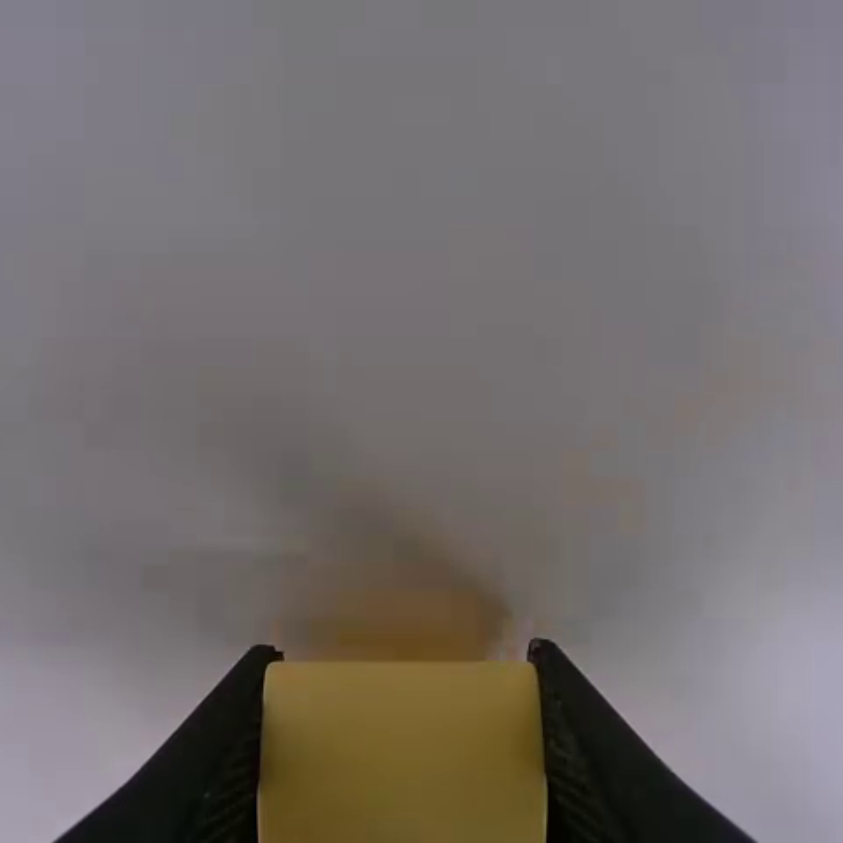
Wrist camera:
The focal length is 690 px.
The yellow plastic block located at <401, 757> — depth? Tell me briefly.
Around 7.9 cm.
